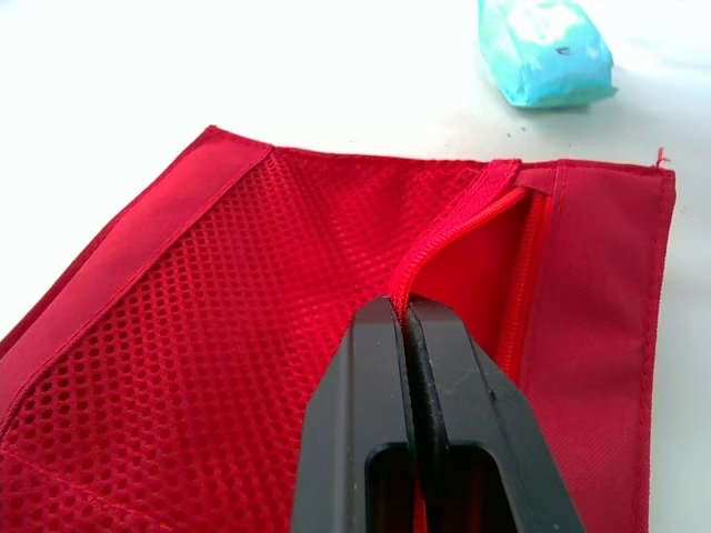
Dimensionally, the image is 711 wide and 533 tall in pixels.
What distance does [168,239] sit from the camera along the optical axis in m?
0.14

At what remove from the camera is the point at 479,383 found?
0.212 ft

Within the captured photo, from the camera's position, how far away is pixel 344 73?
24.1 cm

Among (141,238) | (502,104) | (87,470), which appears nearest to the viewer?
(87,470)

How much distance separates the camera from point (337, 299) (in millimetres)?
131

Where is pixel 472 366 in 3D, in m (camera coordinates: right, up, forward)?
(0.017, -0.015, 0.067)

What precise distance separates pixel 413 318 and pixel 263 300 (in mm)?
62

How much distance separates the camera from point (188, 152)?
0.612 feet

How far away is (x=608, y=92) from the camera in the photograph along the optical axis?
196 millimetres

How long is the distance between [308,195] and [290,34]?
175 mm

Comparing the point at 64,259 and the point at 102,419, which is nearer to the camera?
the point at 102,419

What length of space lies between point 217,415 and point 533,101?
0.18 meters

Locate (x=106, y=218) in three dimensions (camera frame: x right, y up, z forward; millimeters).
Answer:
(-103, 21, 176)

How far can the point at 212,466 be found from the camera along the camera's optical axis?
4.01 inches

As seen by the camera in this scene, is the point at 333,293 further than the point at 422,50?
No

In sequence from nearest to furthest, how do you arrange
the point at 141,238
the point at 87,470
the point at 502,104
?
the point at 87,470
the point at 141,238
the point at 502,104

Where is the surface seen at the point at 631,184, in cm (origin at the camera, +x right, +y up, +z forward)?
(8.3, 2.6, 13.3)

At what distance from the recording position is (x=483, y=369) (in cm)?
6.8

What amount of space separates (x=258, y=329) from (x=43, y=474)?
5.9cm

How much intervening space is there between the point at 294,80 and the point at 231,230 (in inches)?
5.24

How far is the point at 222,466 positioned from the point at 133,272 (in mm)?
66

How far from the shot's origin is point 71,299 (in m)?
0.13

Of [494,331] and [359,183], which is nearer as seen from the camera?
[494,331]
